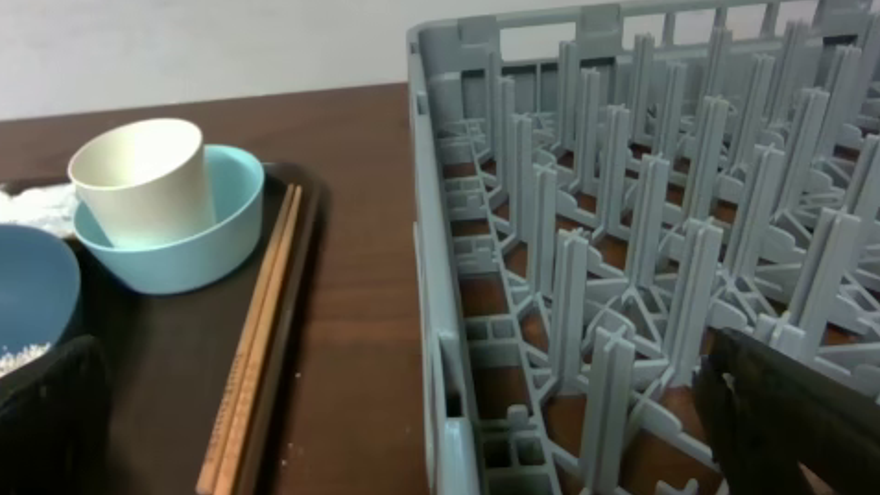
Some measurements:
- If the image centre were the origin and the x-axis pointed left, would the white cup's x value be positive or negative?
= positive
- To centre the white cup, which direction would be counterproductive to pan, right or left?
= right
